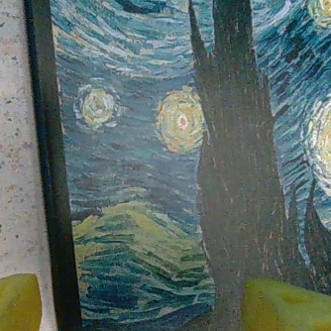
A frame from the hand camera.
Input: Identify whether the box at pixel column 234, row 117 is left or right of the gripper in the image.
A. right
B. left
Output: A. right
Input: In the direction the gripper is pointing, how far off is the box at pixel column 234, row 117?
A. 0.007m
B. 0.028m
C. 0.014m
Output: B. 0.028m
